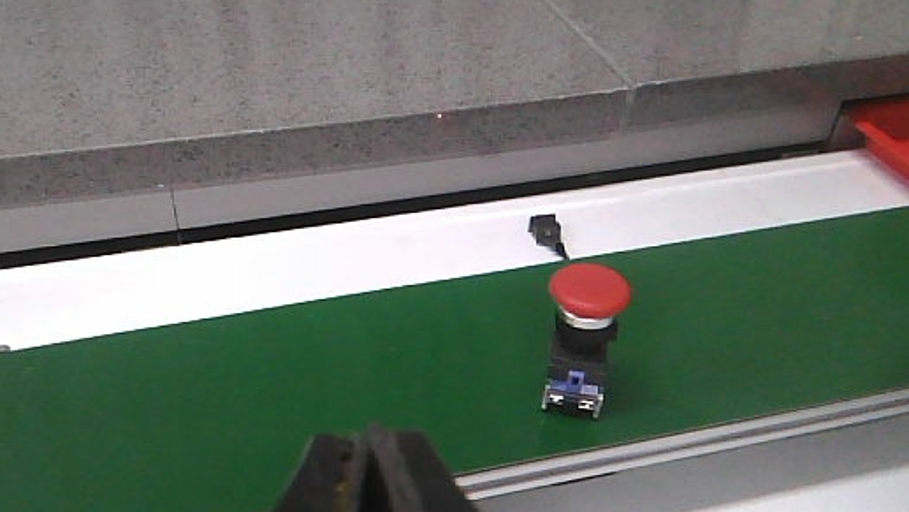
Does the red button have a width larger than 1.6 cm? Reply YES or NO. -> YES
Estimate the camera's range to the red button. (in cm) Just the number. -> 41.7
